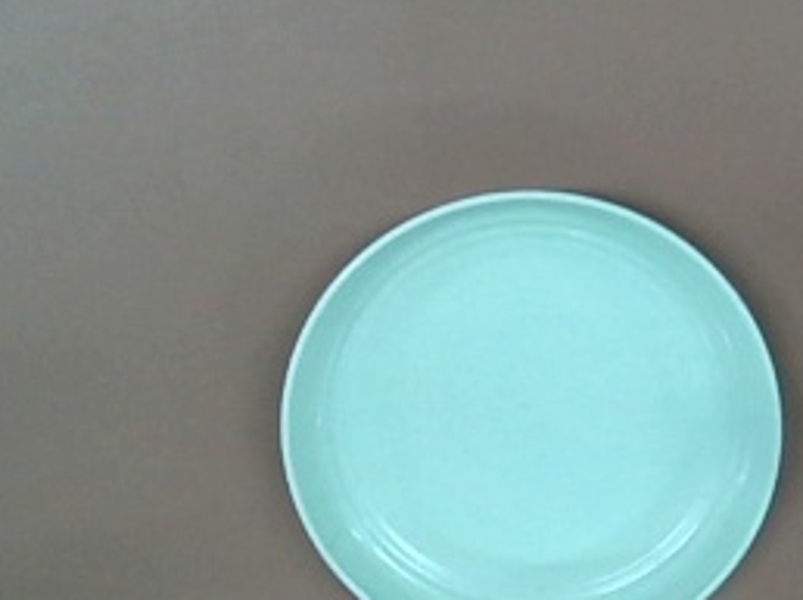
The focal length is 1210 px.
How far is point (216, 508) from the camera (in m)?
0.514
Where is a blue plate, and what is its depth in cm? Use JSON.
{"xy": [530, 430], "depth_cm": 50.0}
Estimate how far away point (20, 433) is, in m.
0.506
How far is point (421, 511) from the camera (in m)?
0.508
